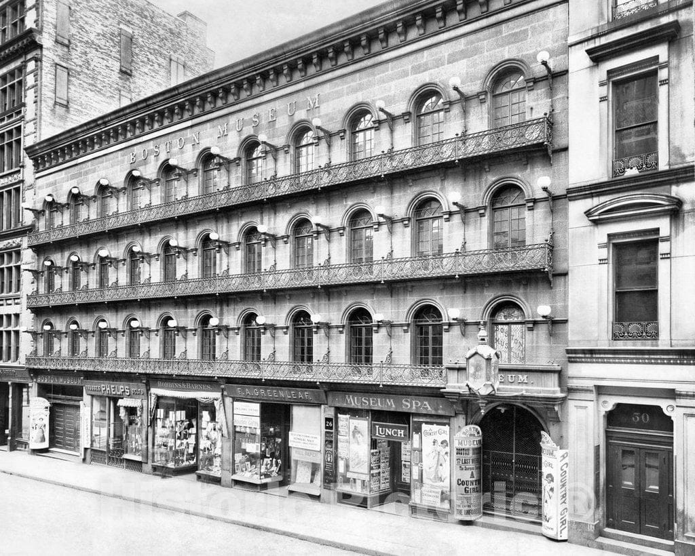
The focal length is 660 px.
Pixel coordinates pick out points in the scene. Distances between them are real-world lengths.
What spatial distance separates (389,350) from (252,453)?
723 centimetres

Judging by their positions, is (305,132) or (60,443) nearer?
(305,132)

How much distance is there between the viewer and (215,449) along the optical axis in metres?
25.7

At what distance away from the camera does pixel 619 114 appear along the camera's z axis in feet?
56.4

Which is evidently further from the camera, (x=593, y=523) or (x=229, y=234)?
(x=229, y=234)

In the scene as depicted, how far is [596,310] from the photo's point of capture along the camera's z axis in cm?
1705

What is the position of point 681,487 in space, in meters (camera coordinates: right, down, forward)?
(7.88, 4.95, 15.48)

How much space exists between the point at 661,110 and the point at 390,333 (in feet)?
32.8

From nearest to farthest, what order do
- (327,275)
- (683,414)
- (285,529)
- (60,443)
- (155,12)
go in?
1. (683,414)
2. (285,529)
3. (327,275)
4. (60,443)
5. (155,12)

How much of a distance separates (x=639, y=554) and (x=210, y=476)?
15.5 metres

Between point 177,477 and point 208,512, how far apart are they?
6.51 metres

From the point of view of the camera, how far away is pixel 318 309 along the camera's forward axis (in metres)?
23.1

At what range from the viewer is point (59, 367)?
1261 inches

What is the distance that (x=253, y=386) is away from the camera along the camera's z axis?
79.8ft

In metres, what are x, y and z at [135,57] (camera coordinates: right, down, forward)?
(-12.66, -13.14, 39.19)

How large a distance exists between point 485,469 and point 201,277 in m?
13.8

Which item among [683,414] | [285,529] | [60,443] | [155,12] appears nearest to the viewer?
[683,414]

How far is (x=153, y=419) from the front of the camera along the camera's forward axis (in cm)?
2803

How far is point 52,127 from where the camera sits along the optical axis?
115ft

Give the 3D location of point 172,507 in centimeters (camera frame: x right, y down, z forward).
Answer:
(-572, 750, 2142)

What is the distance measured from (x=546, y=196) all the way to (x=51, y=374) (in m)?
26.3

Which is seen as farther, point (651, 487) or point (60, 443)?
point (60, 443)

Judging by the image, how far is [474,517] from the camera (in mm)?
18609
